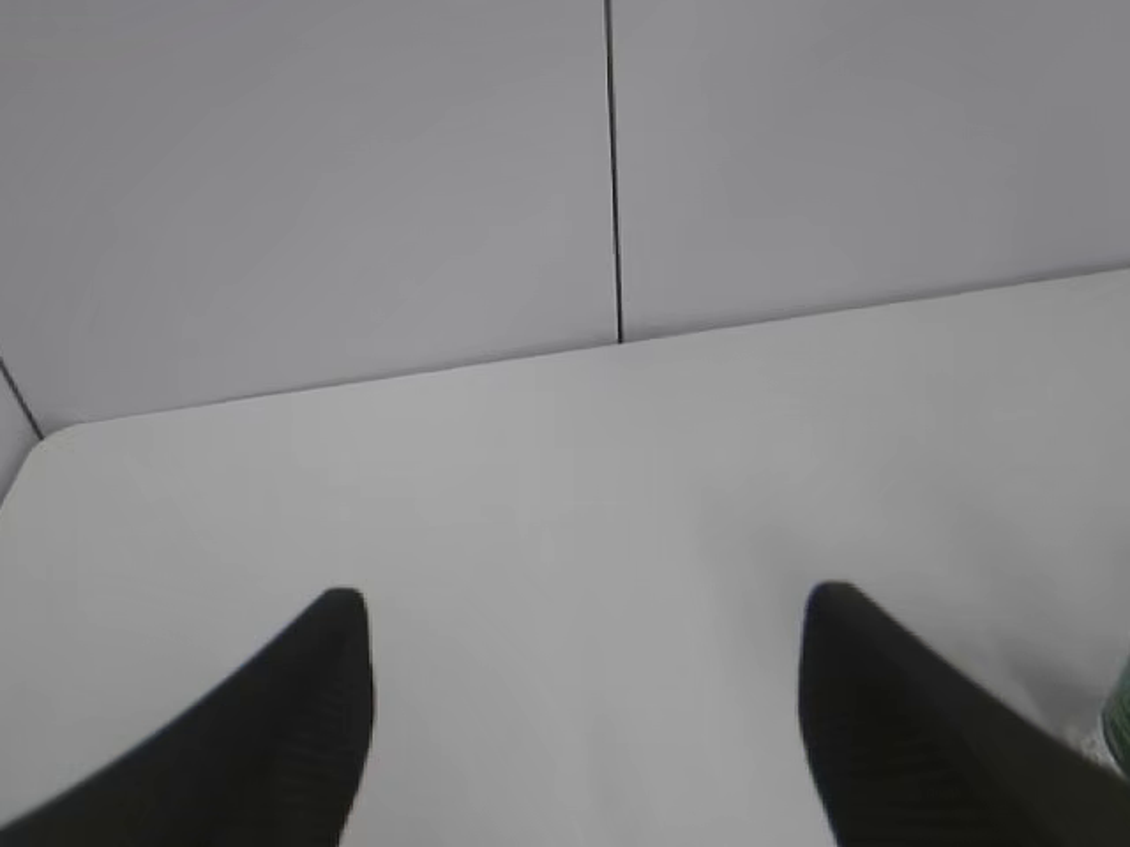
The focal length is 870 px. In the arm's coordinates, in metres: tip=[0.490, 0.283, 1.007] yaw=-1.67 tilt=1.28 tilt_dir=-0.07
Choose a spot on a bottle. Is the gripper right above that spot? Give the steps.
Bottle: at (1116, 715)
Going straight down, the gripper lands: below the image
Offset right in the image ≈ 0.175 m
Offset up in the image ≈ 0.107 m
Image right, in the arm's axes = (cos(yaw), sin(yaw)) = (cos(-1.67), sin(-1.67)) = (-0.099, -0.995)
Image up, in the arm's axes = (-sin(yaw), cos(yaw)) = (0.995, -0.099)
Move = offset right * image right + offset up * image up = 0.175 * (-0.099, -0.995) + 0.107 * (0.995, -0.099) = (0.089, -0.185) m
Goal = tip + move = (0.490, 0.283) + (0.089, -0.185) = (0.579, 0.098) m
Distance to move = sqrt(0.089^2 + (-0.185)^2) = 0.205 m
Lined up (within 0.02 m)? 0.205 >= 0.02, so no
